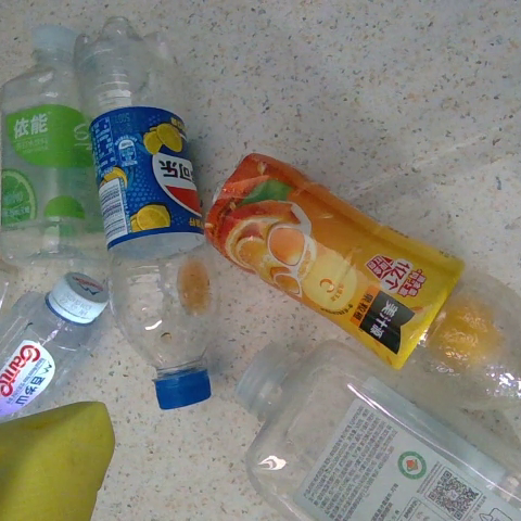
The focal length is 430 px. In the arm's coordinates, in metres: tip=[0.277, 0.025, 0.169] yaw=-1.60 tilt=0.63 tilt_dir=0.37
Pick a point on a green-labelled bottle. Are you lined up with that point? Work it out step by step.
Green-labelled bottle: pixel (40, 164)
Where the gripper would land, going straight down: (384, 365)
Offset right in the image ≈ -0.204 m
Offset up in the image ≈ 0.115 m
Image right, in the arm's axes = (cos(yaw), sin(yaw)) = (cos(-1.60), sin(-1.60)) = (-0.029, -1.000)
Image up, in the arm's axes = (-sin(yaw), cos(yaw)) = (1.000, -0.029)
Move = offset right · image right + offset up · image up = -0.204 · (-0.029, -1.000) + 0.115 · (1.000, -0.029) = (0.121, 0.201) m
New position = tip + move = (0.277, 0.025) + (0.121, 0.201) = (0.398, 0.226) m
Distance to move = √(0.121² + 0.201²) = 0.235 m
Lined up (within 0.02 m)? 0.235 ≥ 0.02, so no
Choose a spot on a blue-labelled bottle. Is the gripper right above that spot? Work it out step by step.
Blue-labelled bottle: pixel (151, 195)
Where the gripper would land, going straight down: (384, 365)
Offset right in the image ≈ -0.125 m
Offset up in the image ≈ 0.089 m
Image right, in the arm's axes = (cos(yaw), sin(yaw)) = (cos(-1.60), sin(-1.60)) = (-0.029, -1.000)
Image up, in the arm's axes = (-sin(yaw), cos(yaw)) = (1.000, -0.029)
Move = offset right · image right + offset up · image up = -0.125 · (-0.029, -1.000) + 0.089 · (1.000, -0.029) = (0.093, 0.122) m
New position = tip + move = (0.277, 0.025) + (0.093, 0.122) = (0.370, 0.147) m
Distance to move = √(0.093² + 0.122²) = 0.153 m
Lined up (within 0.02 m)? 0.153 ≥ 0.02, so no
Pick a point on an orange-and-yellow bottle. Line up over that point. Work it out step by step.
Orange-and-yellow bottle: pixel (333, 271)
Where the gripper would land, going straight down: (384, 365)
Offset right in the image ≈ -0.020 m
Offset up in the image ≈ 0.043 m
Image right, in the arm's axes = (cos(yaw), sin(yaw)) = (cos(-1.60), sin(-1.60)) = (-0.029, -1.000)
Image up, in the arm's axes = (-sin(yaw), cos(yaw)) = (1.000, -0.029)
Move = offset right · image right + offset up · image up = -0.020 · (-0.029, -1.000) + 0.043 · (1.000, -0.029) = (0.044, 0.019) m
New position = tip + move = (0.277, 0.025) + (0.044, 0.019) = (0.321, 0.044) m
Distance to move = √(0.044² + 0.019²) = 0.048 m
Lined up before the move (within 0.02 m)? 0.048 ≥ 0.02, so no
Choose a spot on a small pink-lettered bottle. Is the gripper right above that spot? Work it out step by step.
Small pink-lettered bottle: pixel (30, 364)
Where the gripper would land, going straight down: (384, 365)
Offset right in the image ≈ -0.213 m
Offset up in the image ≈ -0.005 m
Image right, in the arm's axes = (cos(yaw), sin(yaw)) = (cos(-1.60), sin(-1.60)) = (-0.029, -1.000)
Image up, in the arm's axes = (-sin(yaw), cos(yaw)) = (1.000, -0.029)
Move = offset right · image right + offset up · image up = -0.213 · (-0.029, -1.000) + (-0.005) · (1.000, -0.029) = (0.001, 0.213) m
New position = tip + move = (0.277, 0.025) + (0.001, 0.213) = (0.278, 0.238) m
Distance to move = √(0.001² + 0.213²) = 0.213 m
Lined up (within 0.02 m)? 0.213 ≥ 0.02, so no
